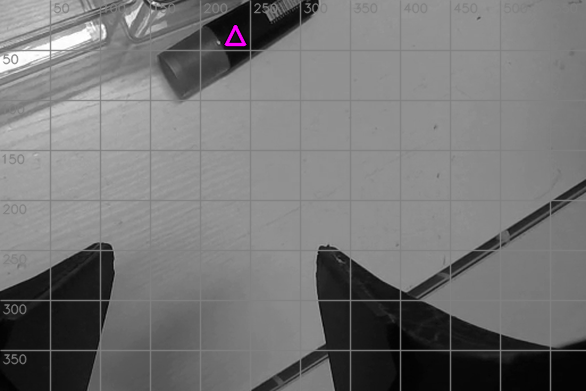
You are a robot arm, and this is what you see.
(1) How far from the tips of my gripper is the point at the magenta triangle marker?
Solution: about 5.8 inches
